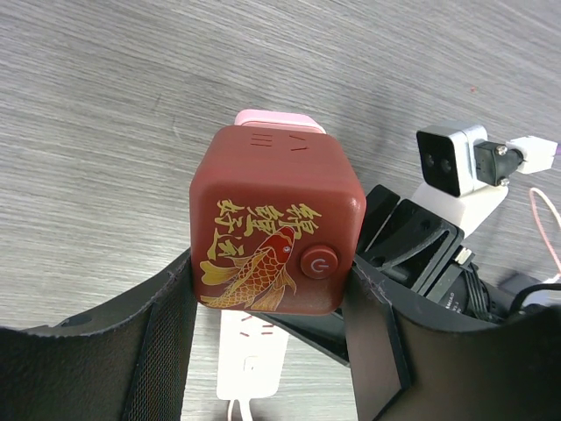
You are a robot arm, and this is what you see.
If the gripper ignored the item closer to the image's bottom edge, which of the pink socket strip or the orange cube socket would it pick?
The pink socket strip
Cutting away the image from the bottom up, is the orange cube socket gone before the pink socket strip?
Yes
